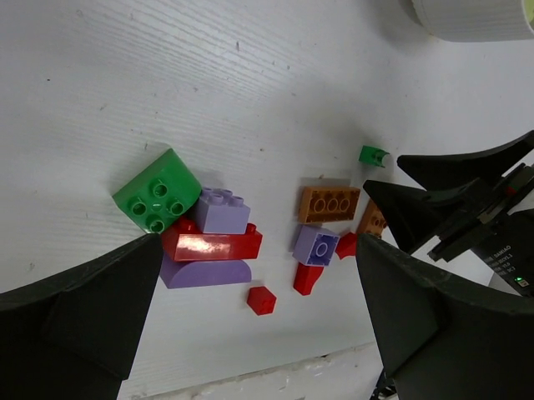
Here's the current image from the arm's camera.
(1) After swapping the positions of the green brick at column 165, row 189 and the dark green lego at column 371, row 156 in an editor, which side of the dark green lego at column 371, row 156 is the green brick at column 165, row 189 on, left or right?
(A) left
(B) right
Solution: B
(2) So that the arms' paths don't cross, which object should the left-hand arm in the image handle, the green brick at column 165, row 189 or the purple lego at column 315, row 245?
(A) the purple lego
(B) the green brick
Solution: B
(3) Would moving the gripper left in the camera's view bring it closer to the purple lego at column 315, row 245?
(A) no
(B) yes
Solution: A
(4) If the dark green lego at column 371, row 156 stays put and the red lego at column 260, row 300 is nudged so they touch, which way is the red lego at column 260, row 300 nudged, left or right, as the camera sees it?
(A) right
(B) left
Solution: A
(5) For the green brick at column 165, row 189 and the dark green lego at column 371, row 156 to be equally far from the camera by moving only the dark green lego at column 371, row 156, should the dark green lego at column 371, row 156 go away from the camera or toward the camera?
(A) toward the camera
(B) away from the camera
Solution: A
